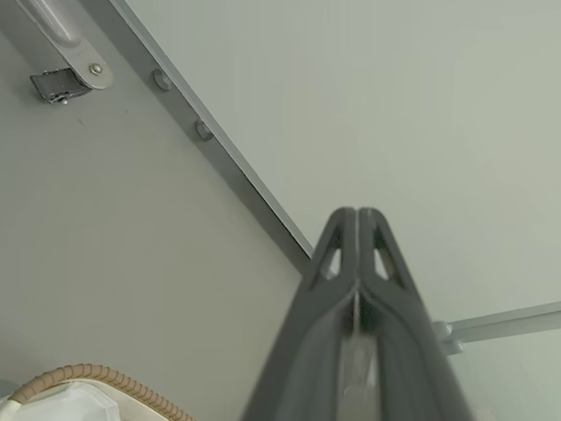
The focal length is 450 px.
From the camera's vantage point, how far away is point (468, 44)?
52.8 centimetres

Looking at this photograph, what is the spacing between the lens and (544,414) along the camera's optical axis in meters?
1.007

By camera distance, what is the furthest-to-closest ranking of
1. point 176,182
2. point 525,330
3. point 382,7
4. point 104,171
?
1. point 525,330
2. point 176,182
3. point 104,171
4. point 382,7

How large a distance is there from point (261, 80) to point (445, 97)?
26.3cm

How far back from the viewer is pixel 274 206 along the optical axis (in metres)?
0.800

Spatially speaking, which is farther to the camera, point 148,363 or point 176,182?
point 176,182

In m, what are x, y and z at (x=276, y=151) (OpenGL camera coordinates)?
(-0.004, 0.095, -0.722)

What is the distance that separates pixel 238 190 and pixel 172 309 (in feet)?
0.894

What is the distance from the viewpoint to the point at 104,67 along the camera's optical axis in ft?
1.900

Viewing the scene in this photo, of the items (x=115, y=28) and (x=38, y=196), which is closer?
(x=38, y=196)

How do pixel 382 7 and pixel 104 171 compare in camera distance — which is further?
pixel 104 171

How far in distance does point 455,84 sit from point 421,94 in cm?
4.7

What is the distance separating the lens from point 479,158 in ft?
2.056

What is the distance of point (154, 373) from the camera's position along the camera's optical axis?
1.961 ft

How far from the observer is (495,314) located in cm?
83.1

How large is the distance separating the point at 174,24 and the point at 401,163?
1.259 feet

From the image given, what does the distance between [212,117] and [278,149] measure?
114 mm

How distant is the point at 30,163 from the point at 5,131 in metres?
0.043

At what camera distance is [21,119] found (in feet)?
1.834

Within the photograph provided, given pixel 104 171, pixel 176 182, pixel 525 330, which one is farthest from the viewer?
pixel 525 330

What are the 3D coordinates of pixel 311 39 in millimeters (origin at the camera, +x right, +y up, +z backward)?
(42, 228, -586)

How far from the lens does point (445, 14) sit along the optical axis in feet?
1.685

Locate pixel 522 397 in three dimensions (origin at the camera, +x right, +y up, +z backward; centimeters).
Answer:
(57.1, -44.7, -98.7)
